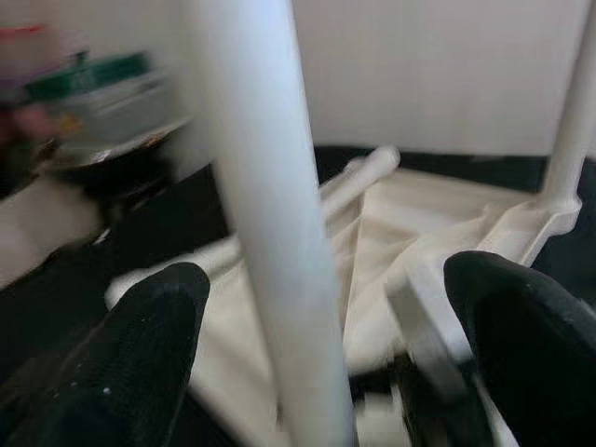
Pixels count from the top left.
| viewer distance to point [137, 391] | 2.5 in |
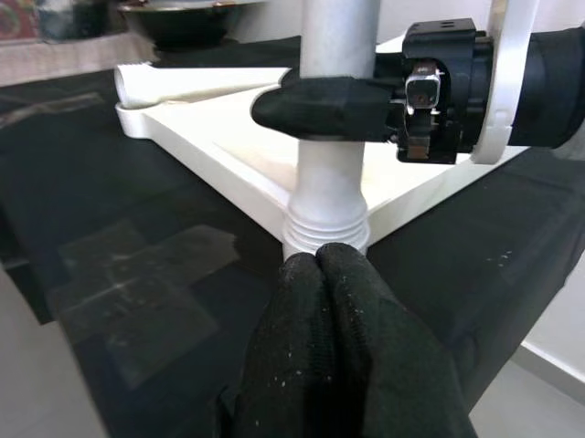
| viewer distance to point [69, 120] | 16.8 in |
